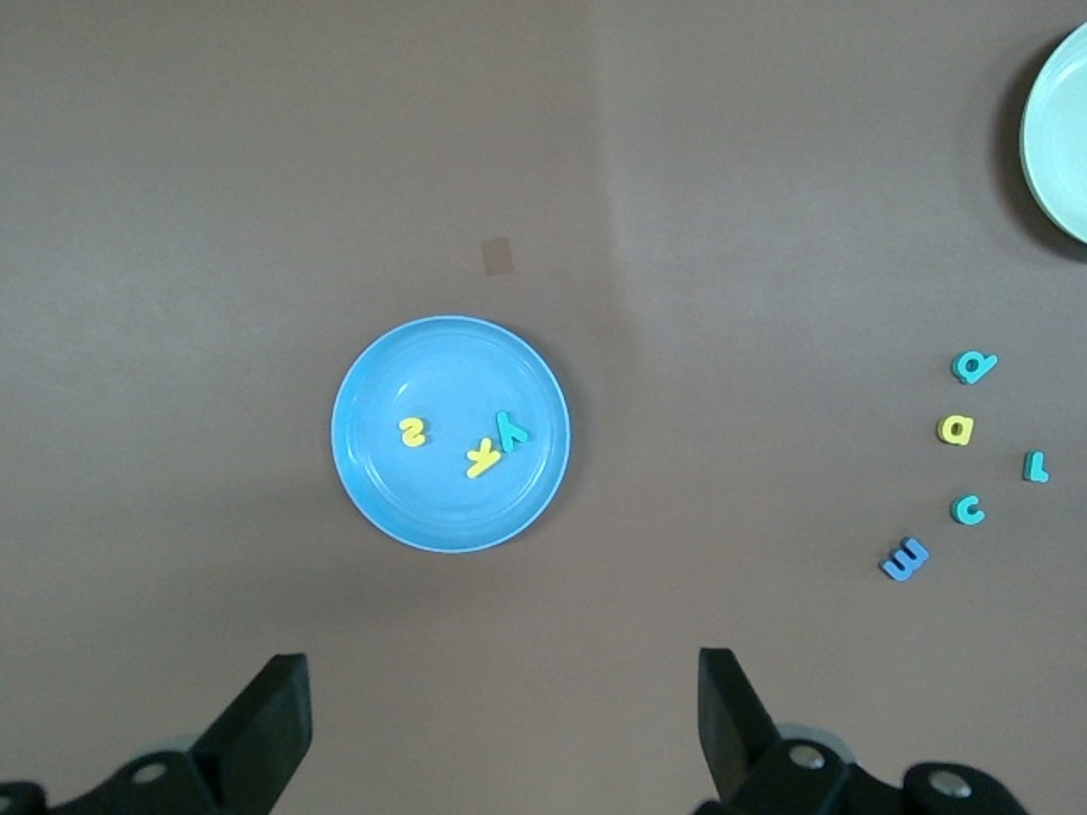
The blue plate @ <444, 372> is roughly 19.7 centimeters across.
